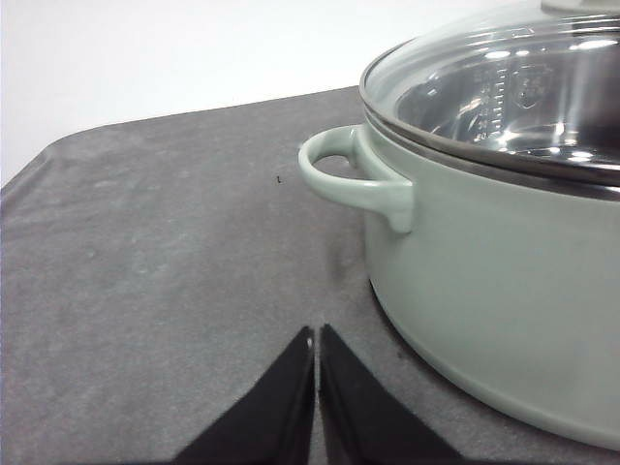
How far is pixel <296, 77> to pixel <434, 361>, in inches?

Roughly 23.4 inches in a straight line.

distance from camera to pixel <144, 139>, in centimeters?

It's about 65.1 centimeters away.

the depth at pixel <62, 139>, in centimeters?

Pixel <62, 139> sits about 70.7 centimeters away.

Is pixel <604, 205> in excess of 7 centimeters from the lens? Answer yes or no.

Yes

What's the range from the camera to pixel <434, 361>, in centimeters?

Roughly 23.0 centimeters from the viewpoint.

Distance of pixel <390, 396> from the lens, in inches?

It's about 3.5 inches away.

